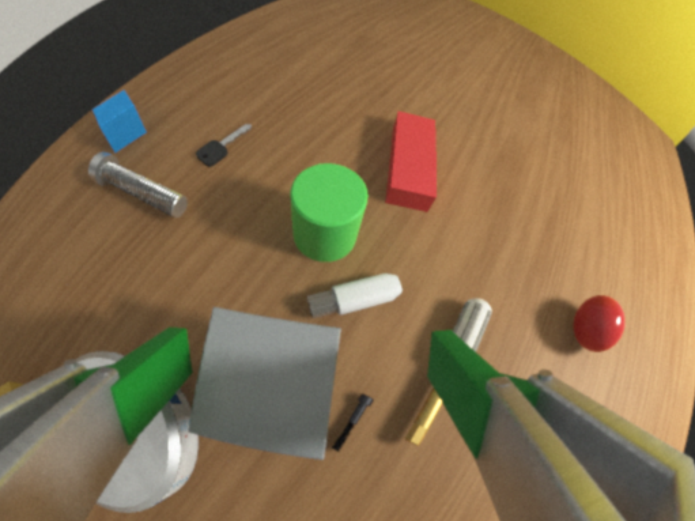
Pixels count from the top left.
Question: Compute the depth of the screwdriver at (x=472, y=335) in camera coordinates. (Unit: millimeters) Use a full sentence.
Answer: The distance between the lens and the screwdriver at (x=472, y=335) is 170 mm.

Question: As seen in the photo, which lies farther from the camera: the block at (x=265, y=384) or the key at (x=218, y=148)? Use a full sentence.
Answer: From the camera's viewpoint, the farther of the block at (x=265, y=384) and the key at (x=218, y=148) is the key.

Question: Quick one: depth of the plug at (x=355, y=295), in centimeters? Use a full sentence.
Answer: Seen from the camera, the plug at (x=355, y=295) lies at a depth of 17.8 cm.

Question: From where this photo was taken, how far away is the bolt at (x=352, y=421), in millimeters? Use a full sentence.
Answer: The distance from the camera to the bolt at (x=352, y=421) is 156 mm.

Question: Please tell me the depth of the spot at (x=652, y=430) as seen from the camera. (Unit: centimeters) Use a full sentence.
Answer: The spot at (x=652, y=430) sits 16.5 cm from the camera.

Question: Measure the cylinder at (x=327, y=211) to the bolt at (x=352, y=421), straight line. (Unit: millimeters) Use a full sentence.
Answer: From the cylinder at (x=327, y=211) to the bolt at (x=352, y=421) it is 109 mm.

